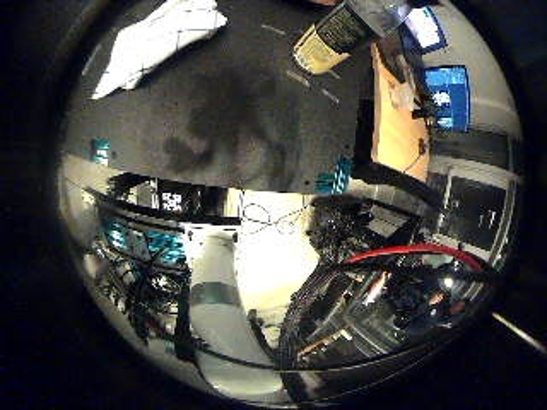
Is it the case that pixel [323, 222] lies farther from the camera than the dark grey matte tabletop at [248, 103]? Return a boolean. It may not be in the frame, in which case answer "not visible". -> True
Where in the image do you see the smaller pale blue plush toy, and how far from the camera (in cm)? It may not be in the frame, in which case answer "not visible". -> not visible
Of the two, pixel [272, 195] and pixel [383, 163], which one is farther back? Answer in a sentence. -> Pixel [272, 195] is further.
